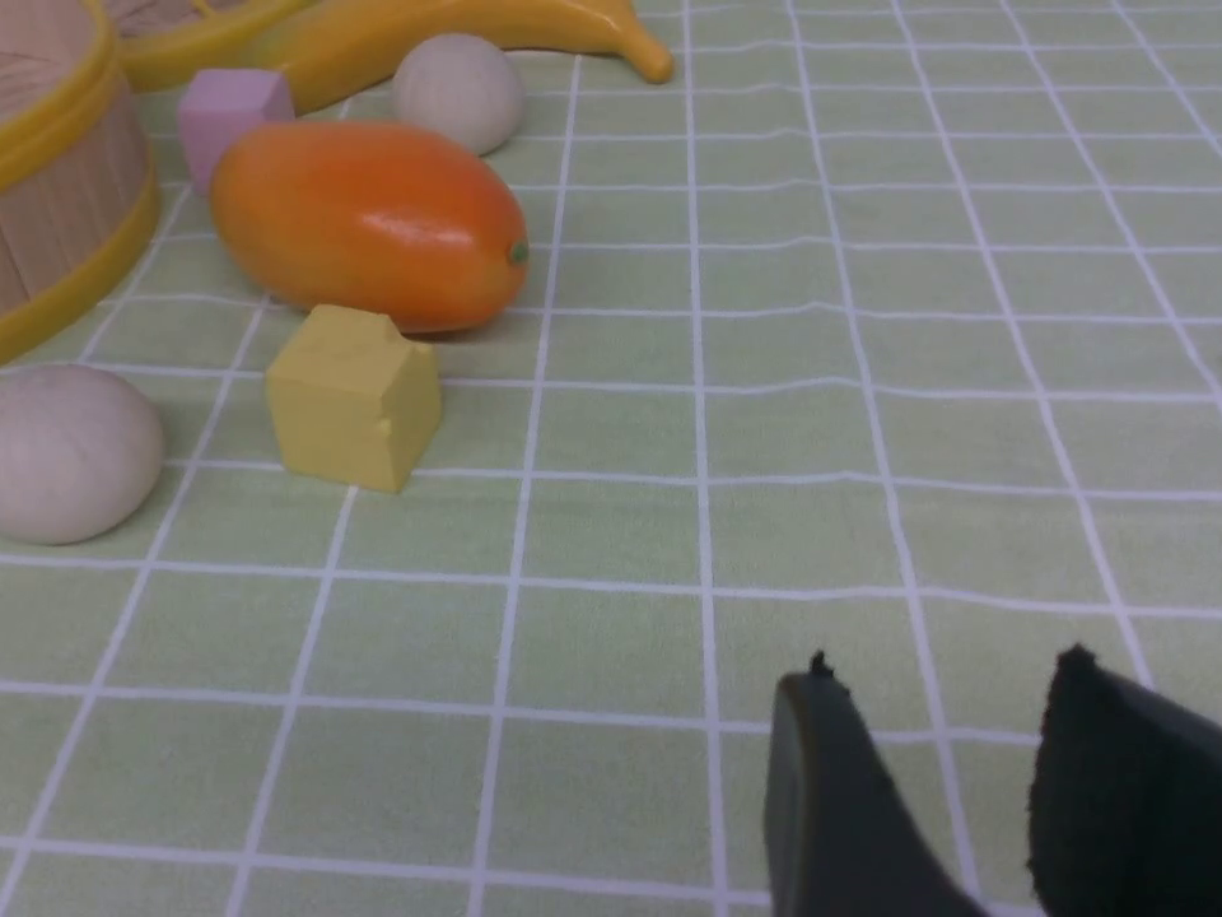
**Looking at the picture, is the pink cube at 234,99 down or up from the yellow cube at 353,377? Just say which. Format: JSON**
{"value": "up"}

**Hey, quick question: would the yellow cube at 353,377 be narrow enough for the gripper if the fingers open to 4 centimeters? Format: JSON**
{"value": false}

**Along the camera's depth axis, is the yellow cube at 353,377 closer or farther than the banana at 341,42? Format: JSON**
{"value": "closer"}

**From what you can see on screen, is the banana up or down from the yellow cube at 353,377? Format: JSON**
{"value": "up"}

